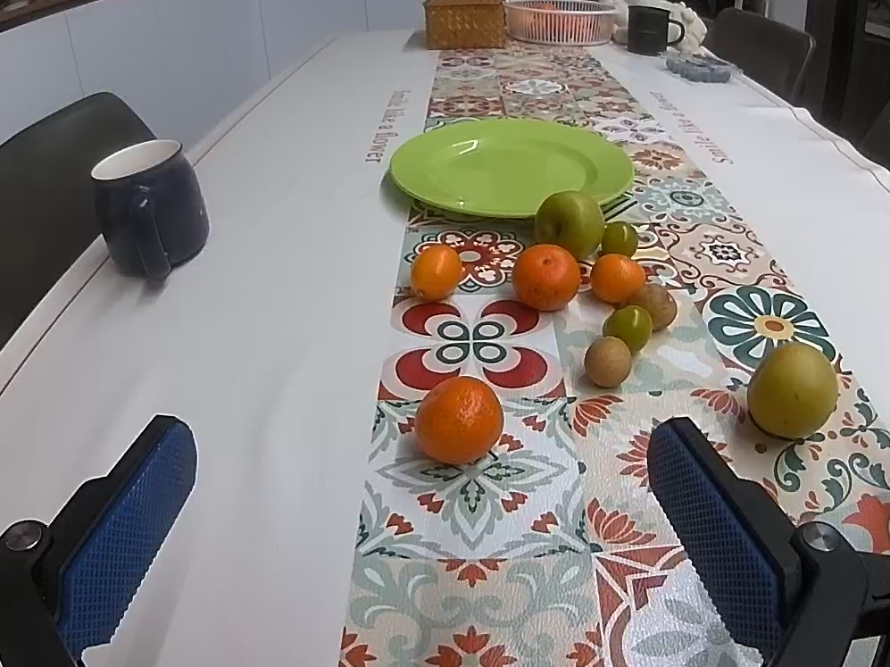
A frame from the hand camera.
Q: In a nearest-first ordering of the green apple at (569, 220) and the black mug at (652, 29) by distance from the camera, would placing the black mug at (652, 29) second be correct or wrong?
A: Correct
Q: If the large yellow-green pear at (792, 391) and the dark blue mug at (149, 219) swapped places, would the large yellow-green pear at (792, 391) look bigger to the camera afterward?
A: No
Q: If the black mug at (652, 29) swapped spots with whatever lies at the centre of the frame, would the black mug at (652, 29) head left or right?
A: Left
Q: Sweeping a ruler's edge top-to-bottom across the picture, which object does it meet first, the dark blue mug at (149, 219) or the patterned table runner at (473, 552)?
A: The dark blue mug
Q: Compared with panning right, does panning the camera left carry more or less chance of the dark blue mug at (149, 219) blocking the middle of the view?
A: More
